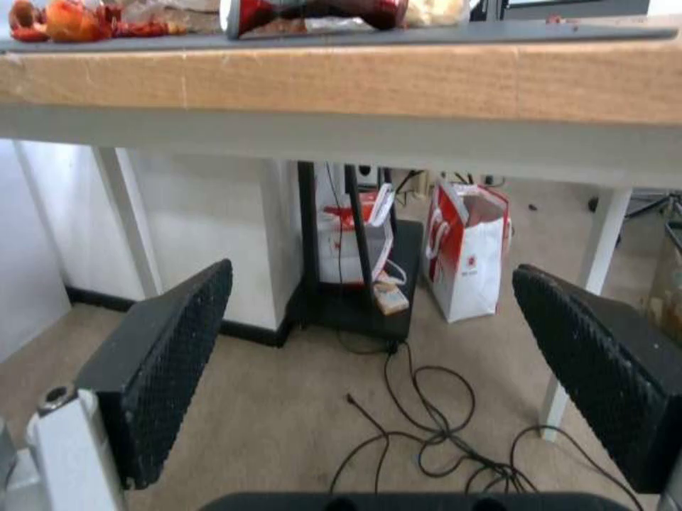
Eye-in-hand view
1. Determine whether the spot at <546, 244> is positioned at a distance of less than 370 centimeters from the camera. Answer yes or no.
Yes.
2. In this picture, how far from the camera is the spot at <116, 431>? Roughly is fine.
7 centimeters.
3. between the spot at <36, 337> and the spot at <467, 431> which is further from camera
The spot at <36, 337>.
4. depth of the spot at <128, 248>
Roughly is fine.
107 centimeters.
